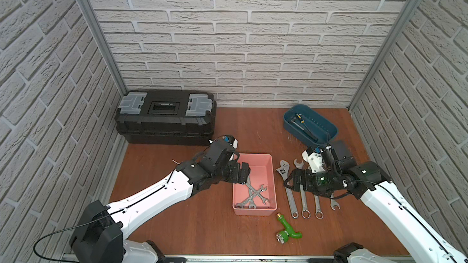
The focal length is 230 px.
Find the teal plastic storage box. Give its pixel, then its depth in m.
(316, 132), 1.142 m
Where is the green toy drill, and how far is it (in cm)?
(282, 237), 79.2 cm
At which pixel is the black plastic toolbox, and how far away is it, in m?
(191, 117), 0.930 m
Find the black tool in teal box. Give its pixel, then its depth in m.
(297, 119), 1.170 m
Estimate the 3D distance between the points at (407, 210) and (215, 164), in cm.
42.2
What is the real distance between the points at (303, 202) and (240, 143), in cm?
37.5
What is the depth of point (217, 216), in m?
0.876
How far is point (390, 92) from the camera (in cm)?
97.9
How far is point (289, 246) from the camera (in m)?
0.809
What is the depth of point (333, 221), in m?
0.865
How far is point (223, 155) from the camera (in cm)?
60.8
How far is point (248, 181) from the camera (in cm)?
95.2
